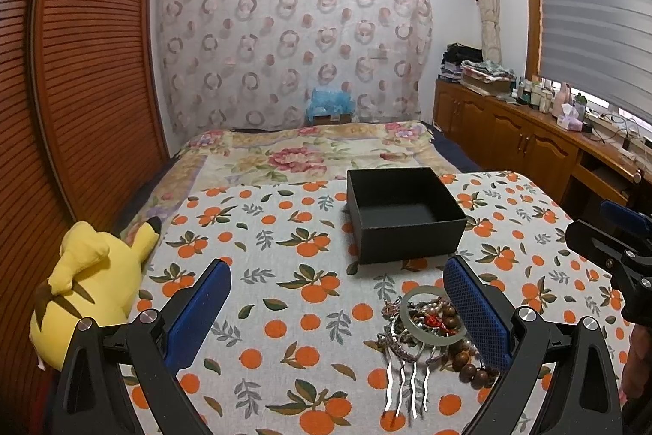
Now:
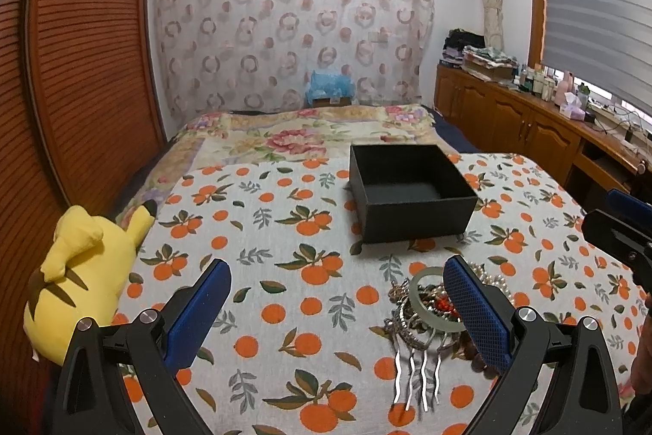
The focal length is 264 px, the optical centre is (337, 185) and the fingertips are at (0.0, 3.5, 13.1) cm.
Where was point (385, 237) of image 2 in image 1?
[379, 258]
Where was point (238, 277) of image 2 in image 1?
[242, 294]
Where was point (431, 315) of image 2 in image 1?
[420, 331]
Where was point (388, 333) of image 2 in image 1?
[381, 347]
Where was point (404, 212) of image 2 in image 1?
[396, 236]
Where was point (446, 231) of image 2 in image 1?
[437, 251]
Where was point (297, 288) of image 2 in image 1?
[297, 305]
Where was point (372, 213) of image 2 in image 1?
[366, 237]
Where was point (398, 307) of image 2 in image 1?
[389, 323]
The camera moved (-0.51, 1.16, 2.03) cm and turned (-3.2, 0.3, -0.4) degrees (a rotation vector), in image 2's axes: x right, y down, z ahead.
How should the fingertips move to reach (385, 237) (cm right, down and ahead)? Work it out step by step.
Match in image 1: (379, 258)
Lens distortion: small
Corrected for the turn = (379, 258) rotated by (3.2, -0.3, 0.4) degrees = (377, 243)
Shift in x = 377 − 385 = -8 px, too small to triangulate
Estimated depth ≈ 27.8 cm
Right of the camera ≈ 5.2 cm
Down from the camera ≈ 5.6 cm
Offset = (right, down, depth) − fingertips = (5.2, 5.6, 27.8) − (0.0, 3.5, 13.1) = (5.2, 2.1, 14.7) cm
Between the fingers? no
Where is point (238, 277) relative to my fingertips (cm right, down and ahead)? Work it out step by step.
Match in image 1: (242, 294)
Lens distortion: too large to triangulate
Estimated depth ≈ 23.9 cm
Right of the camera ≈ -9.9 cm
Down from the camera ≈ 9.2 cm
Offset = (right, down, depth) − fingertips = (-9.9, 9.2, 23.9) − (0.0, 3.5, 13.1) = (-9.9, 5.7, 10.8) cm
Between the fingers? no
